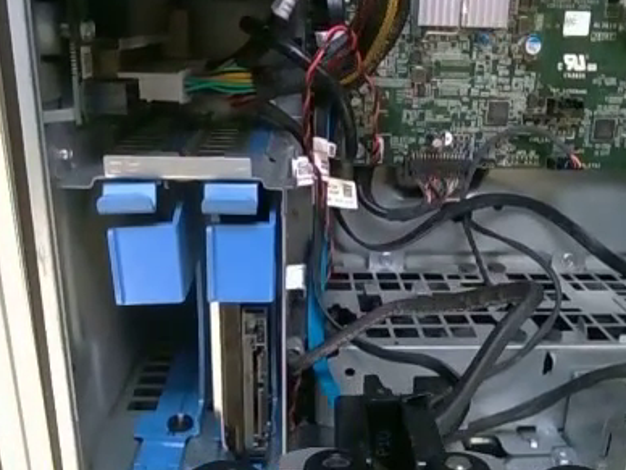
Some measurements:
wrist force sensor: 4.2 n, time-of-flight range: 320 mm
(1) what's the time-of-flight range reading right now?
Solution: 320 mm
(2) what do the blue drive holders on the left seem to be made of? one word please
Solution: plastic
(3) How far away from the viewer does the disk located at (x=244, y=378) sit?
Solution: 0.220 meters.
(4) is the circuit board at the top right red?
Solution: no, it's green.
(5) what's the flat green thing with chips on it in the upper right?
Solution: it's a circuit board, probably the computer's motherboard.
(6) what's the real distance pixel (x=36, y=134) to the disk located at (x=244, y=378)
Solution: 0.103 meters.
